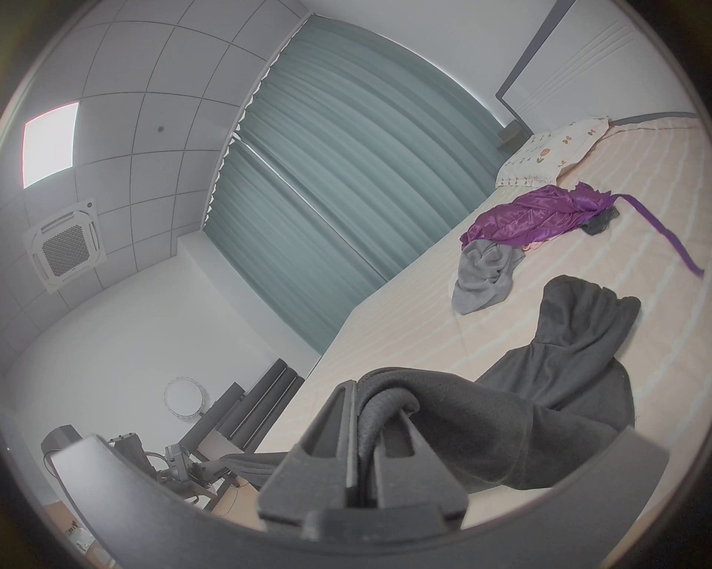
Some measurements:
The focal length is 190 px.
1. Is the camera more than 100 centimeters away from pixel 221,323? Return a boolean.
true
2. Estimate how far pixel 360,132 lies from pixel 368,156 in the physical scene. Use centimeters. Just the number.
22.8
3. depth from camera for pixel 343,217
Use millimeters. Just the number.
1759
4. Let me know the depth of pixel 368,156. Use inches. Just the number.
56.7
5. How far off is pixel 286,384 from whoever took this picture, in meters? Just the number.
2.261
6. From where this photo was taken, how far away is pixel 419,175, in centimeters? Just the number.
138.8
